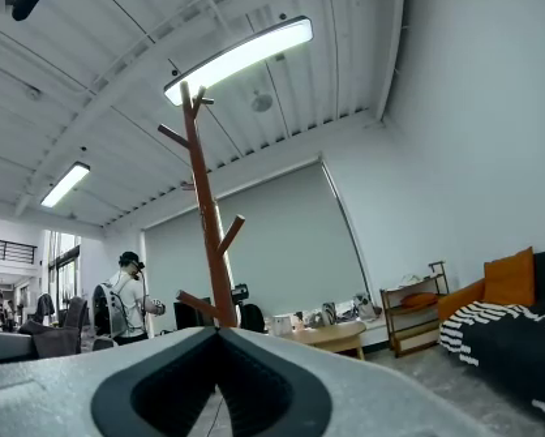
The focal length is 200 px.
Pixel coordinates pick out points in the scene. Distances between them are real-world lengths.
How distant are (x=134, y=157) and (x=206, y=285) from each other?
6.937ft

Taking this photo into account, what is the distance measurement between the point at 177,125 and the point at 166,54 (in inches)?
36.07

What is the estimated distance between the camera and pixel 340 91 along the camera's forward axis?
7.331ft

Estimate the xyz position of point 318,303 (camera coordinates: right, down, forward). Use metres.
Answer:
(0.615, 1.051, 2.403)

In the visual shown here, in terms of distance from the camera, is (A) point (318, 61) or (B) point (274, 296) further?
(B) point (274, 296)

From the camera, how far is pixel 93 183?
2128 mm

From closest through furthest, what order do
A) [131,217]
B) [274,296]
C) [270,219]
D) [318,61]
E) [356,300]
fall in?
1. [318,61]
2. [356,300]
3. [274,296]
4. [270,219]
5. [131,217]

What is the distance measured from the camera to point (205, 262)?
287.4 centimetres

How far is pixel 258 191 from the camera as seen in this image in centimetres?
299.5

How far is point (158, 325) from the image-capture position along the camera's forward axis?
271.5 cm

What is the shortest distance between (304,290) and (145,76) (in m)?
2.892

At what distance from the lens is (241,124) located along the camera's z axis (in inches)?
90.48

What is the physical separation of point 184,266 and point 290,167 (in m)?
2.263

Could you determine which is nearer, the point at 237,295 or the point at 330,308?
the point at 237,295

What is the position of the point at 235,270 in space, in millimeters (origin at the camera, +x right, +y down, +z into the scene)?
(-521, 756, 2748)

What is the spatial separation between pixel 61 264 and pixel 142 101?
584.7 centimetres

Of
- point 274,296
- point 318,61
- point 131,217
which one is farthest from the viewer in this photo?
point 131,217

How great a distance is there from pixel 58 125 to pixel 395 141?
13.259 ft

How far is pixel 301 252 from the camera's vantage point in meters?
2.623

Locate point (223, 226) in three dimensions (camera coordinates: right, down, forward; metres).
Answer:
(-0.749, 0.117, 2.977)

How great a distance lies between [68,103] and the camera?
1087 mm

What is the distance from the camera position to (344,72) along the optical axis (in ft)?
6.460

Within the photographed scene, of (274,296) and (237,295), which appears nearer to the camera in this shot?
(237,295)
